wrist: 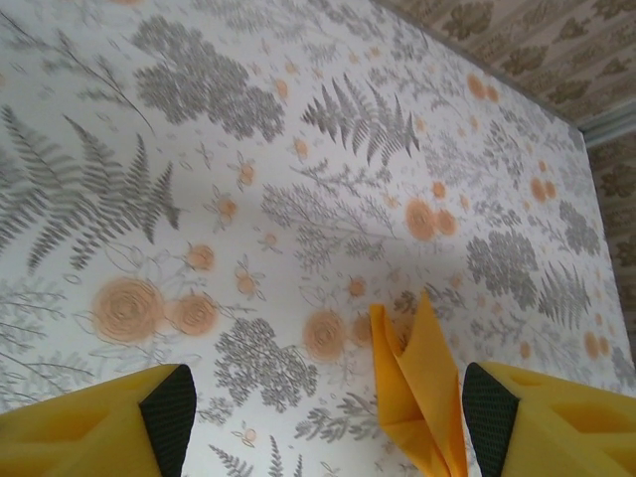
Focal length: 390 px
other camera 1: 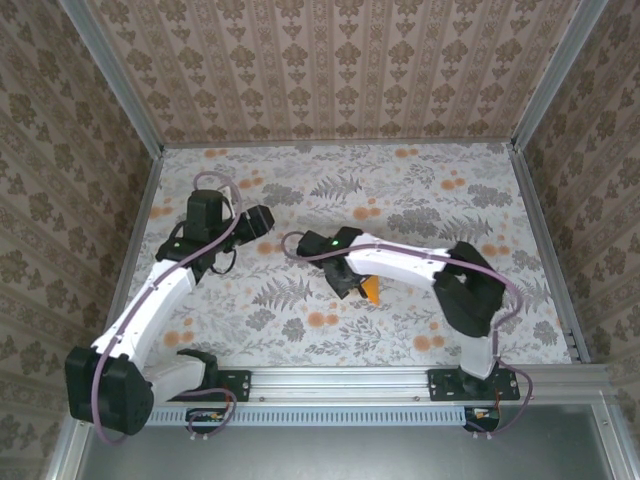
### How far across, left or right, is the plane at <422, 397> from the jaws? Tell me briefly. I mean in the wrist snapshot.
8 cm right or so.

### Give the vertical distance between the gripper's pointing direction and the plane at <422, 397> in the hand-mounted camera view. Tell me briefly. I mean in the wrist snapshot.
Nudge it 19 cm down.

